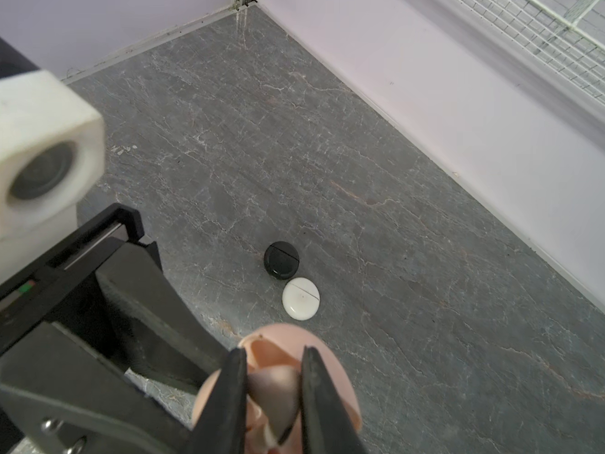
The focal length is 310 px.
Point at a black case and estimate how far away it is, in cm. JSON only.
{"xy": [282, 260], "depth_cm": 41.9}
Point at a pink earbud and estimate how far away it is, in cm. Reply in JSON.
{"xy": [274, 394], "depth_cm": 9.0}
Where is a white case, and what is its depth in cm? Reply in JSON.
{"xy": [300, 299], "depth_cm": 39.8}
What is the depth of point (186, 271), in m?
0.408
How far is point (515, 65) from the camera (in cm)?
44.8
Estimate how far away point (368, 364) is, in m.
0.396
